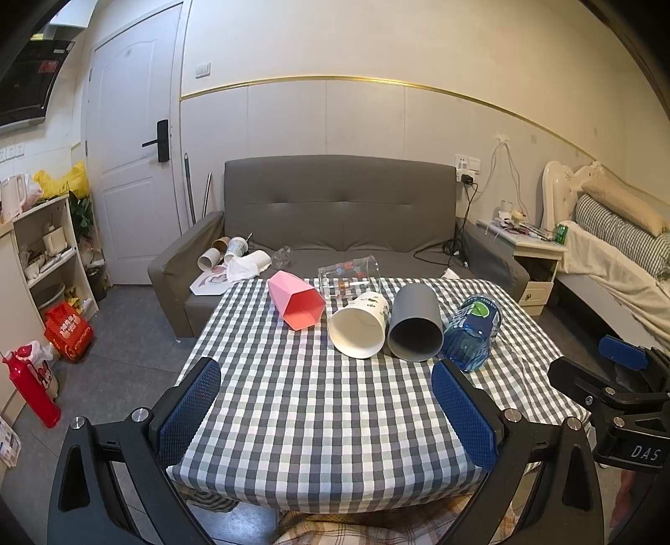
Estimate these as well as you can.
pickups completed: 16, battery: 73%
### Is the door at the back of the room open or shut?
The door is shut.

### What is the distance between the white paper cup at (358, 325) and the point at (216, 208), measured point to point?
123.4 cm.

### Depth-wise, which is further back, the checked table at (318, 419) or the pink faceted cup at (296, 304)?
The pink faceted cup.

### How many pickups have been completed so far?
16 pickups

### For this image, is the white paper cup at (358, 325) less than 20 cm away from the camera? Reply YES or NO.
NO.

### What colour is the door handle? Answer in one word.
Black

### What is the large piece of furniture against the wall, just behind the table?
It is a sofa.

### The point at (107, 273) from the point at (473, 333), distance?
218.2 cm.

